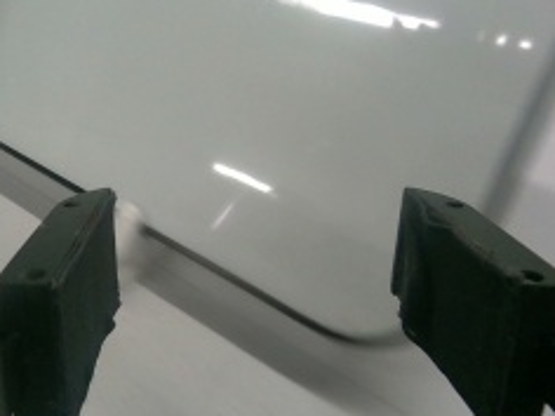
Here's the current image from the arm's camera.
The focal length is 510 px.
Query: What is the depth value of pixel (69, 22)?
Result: 21.4 centimeters
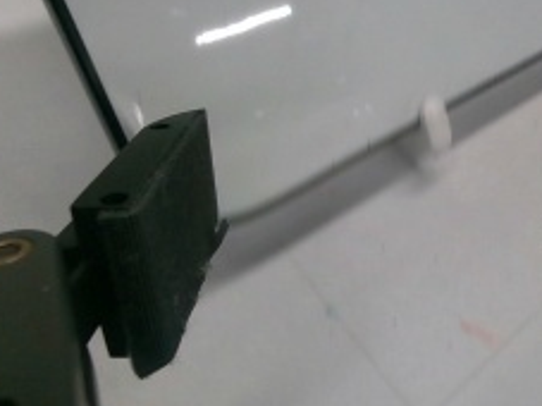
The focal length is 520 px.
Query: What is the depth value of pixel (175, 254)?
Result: 9.1 centimeters
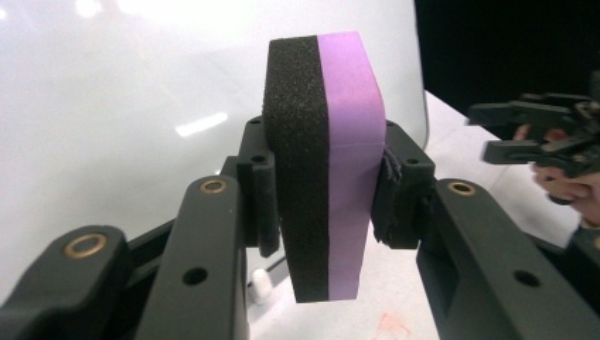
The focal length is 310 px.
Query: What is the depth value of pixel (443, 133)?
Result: 47.0 centimeters
